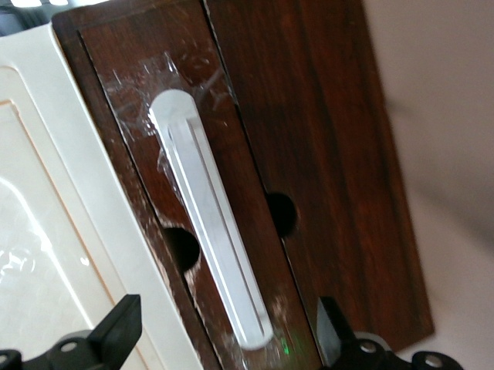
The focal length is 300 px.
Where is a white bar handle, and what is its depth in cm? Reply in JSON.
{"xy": [211, 231], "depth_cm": 21.8}
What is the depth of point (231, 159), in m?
0.23
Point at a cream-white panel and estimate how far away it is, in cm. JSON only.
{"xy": [53, 231], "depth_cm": 21.0}
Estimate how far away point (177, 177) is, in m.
0.21
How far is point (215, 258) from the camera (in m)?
0.22
